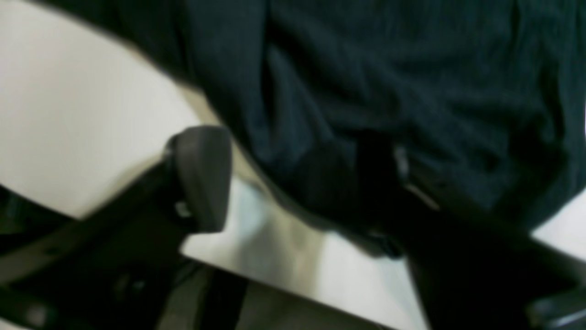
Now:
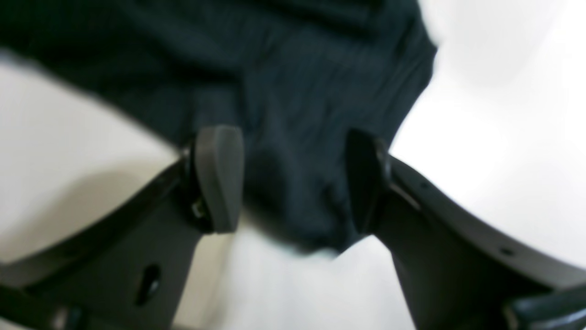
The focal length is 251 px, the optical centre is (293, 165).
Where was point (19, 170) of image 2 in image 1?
[155, 112]
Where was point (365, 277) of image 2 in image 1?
[579, 238]
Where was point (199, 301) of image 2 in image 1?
[361, 262]
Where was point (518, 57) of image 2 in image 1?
out of view
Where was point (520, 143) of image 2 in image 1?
out of view
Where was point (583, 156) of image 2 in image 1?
out of view
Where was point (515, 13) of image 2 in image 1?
out of view
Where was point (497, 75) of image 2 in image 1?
out of view
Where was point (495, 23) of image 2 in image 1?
out of view
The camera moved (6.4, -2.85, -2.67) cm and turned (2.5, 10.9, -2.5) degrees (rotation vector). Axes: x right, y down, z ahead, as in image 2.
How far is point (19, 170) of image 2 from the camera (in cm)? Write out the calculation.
Same point in image 1: (155, 112)
Lens distortion: small
With the camera's turn undone = (155, 112) rotated by (-2.5, -10.9, 2.5) degrees = (89, 109)
Parallax in x = 89 - 19 = 70 px
Pixels from centre = 89 - 293 = -204 px
Depth = (focal length * move right - pixels from centre * move ahead) / parallax = (251 * 6.4 - (-204) * (-2.67)) / 70 = (1606.4 - 544.68) / 70 = 1061.72 / 70 = 15.2 cm
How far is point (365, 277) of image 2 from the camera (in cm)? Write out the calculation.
Same point in image 1: (579, 238)
Lens distortion: too large to triangulate
Estimated depth ~ 16.8 cm
